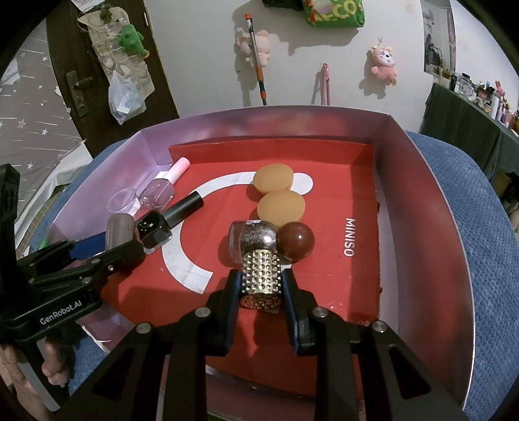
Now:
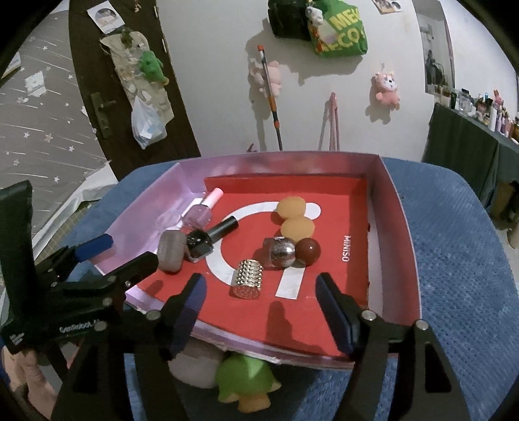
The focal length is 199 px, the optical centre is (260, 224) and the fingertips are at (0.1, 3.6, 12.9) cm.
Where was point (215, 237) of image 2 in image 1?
[174, 220]
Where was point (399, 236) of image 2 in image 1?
[424, 218]
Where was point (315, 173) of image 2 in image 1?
[306, 135]
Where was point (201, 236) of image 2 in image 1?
[155, 220]
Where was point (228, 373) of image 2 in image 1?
out of view
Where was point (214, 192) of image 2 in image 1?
[179, 163]
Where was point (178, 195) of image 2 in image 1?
[142, 169]
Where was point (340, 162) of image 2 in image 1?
[339, 123]
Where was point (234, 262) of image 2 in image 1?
[195, 254]
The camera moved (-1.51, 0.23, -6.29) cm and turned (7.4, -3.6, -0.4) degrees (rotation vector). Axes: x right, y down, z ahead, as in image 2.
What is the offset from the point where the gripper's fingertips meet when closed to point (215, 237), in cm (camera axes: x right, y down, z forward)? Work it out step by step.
In image 1: (174, 220)
Lens distortion: too large to triangulate
Depth by eye ~ 24.3 cm
Right of the camera = (x - centre x) * depth / focal length = (215 - 260) * 24.3 / 199 = -5.5 cm
Down from the camera = (y - centre y) * depth / focal length = (237 - 224) * 24.3 / 199 = 1.6 cm
Offset = (right, down, depth) - fingertips = (-5.5, 1.6, 24.3) - (0.1, 3.6, 12.9) = (-5.6, -2.0, 11.4) cm
If I closed now, would that point be between the fingertips? no
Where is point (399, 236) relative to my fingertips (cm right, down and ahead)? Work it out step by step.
In image 1: (424, 218)
Lens distortion: too large to triangulate
Depth by eye ~ 13.2 cm
Right of the camera ~ 11.3 cm
Down from the camera ~ 1.0 cm
Offset = (right, down, depth) - fingertips = (11.3, 1.0, 13.2) - (0.1, 3.6, 12.9) = (11.2, -2.6, 0.3) cm
If I closed now, would that point be between the fingertips? no
